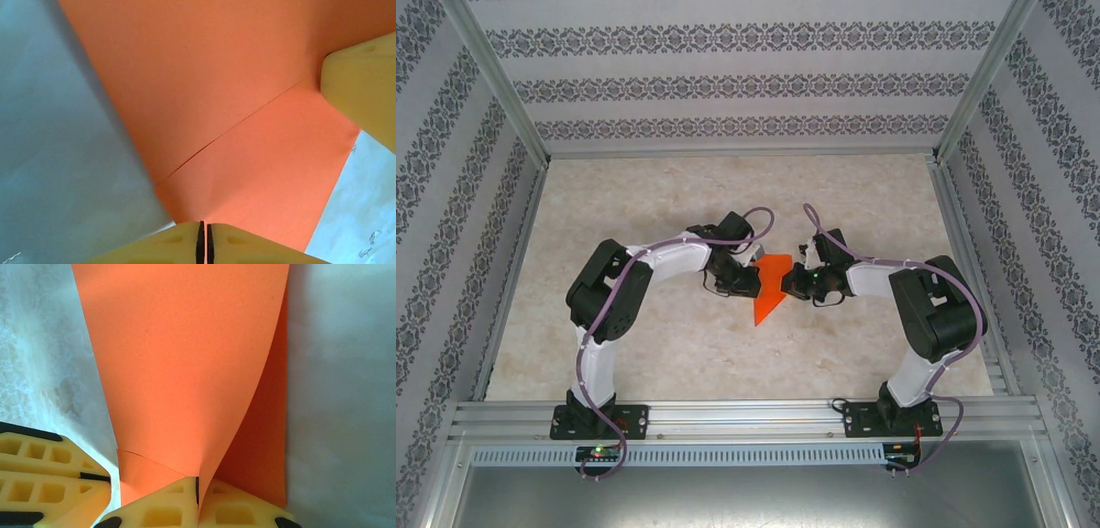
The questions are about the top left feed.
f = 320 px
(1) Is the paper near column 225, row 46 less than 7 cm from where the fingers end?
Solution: Yep
